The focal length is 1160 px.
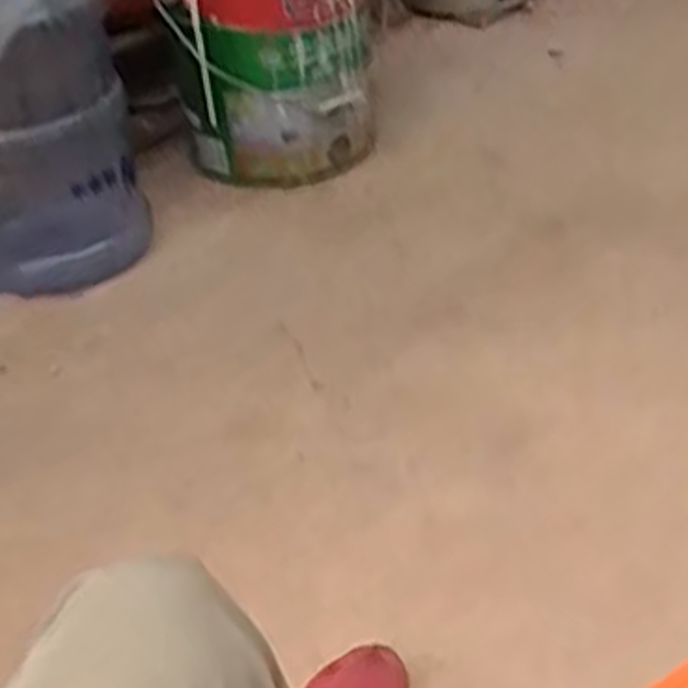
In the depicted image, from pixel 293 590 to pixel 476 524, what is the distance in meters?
0.196

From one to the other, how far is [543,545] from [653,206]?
0.648 metres

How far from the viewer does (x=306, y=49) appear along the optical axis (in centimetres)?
154.2

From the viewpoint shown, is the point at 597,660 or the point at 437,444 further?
the point at 437,444

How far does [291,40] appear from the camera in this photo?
1521 millimetres

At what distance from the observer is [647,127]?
170.1 centimetres

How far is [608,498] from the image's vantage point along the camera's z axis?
113.0 centimetres

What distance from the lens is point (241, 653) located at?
1.572 feet

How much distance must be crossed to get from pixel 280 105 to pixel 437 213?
0.275m

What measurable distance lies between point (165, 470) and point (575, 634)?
0.450 metres

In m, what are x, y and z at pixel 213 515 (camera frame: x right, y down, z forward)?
(-0.130, 0.171, 1.164)

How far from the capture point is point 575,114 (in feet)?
5.622

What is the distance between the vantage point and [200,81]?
5.023 ft

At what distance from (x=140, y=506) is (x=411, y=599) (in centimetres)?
29.6

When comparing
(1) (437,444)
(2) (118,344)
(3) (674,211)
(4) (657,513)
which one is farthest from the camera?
(3) (674,211)

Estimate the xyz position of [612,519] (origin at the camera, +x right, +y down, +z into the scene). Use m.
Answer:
(0.258, 0.168, 1.098)

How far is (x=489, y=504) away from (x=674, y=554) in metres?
0.183

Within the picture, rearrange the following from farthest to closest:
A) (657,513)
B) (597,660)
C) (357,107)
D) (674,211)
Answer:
(357,107) → (674,211) → (657,513) → (597,660)

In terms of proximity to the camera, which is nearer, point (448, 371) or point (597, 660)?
point (597, 660)

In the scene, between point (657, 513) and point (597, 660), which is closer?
point (597, 660)

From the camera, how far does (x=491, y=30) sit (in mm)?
2040

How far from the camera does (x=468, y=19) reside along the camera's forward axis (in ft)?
6.716

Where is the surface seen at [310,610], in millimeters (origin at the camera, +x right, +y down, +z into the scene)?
(-29, 227, 984)
